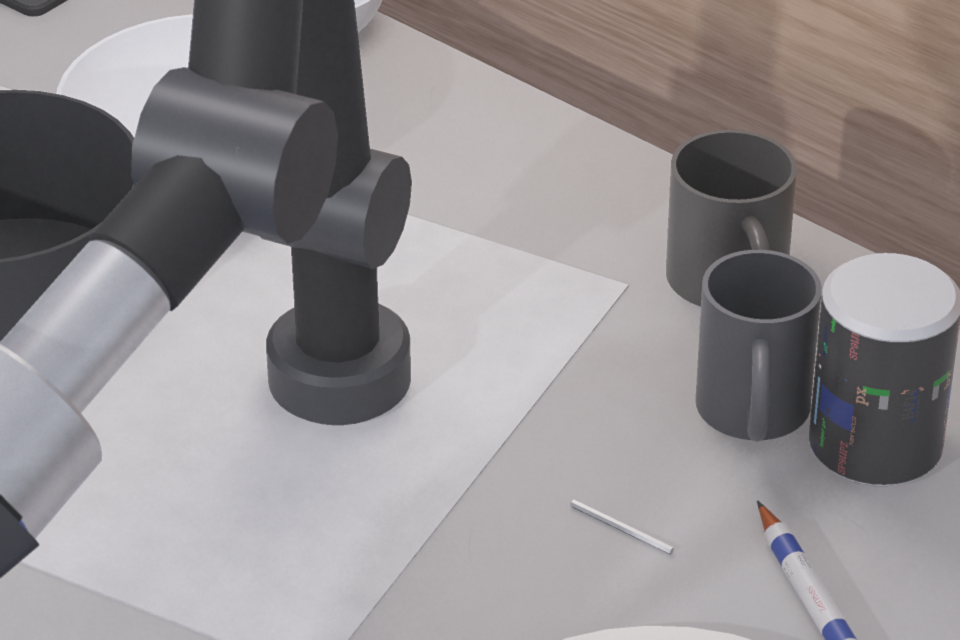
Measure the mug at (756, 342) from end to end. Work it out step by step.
Real span ≈ 11.0 cm
Opposite edges: (748, 439), (765, 250)
Apparent span = √((765 - 748)² + (439 - 250)²) = 190 px
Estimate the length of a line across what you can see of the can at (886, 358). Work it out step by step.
Real span ≈ 12.6 cm
Opposite edges: (874, 485), (896, 254)
Apparent span = √((896 - 874)² + (485 - 254)²) = 232 px
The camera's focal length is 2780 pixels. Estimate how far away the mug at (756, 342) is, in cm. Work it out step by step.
Distance from the camera = focal length · real span / apparent span = 2780 · 11.0 / 190 = 160.9 cm
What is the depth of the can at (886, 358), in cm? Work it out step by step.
Distance from the camera = focal length · real span / apparent span = 2780 · 12.6 / 232 = 151.0 cm
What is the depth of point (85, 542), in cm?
148.6
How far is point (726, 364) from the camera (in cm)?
152.5
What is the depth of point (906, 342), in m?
1.452
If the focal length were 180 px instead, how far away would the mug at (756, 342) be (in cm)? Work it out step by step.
Distance from the camera = focal length · real span / apparent span = 180 · 11.0 / 190 = 10.4 cm
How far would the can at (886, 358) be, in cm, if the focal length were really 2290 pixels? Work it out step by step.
Distance from the camera = focal length · real span / apparent span = 2290 · 12.6 / 232 = 124.4 cm
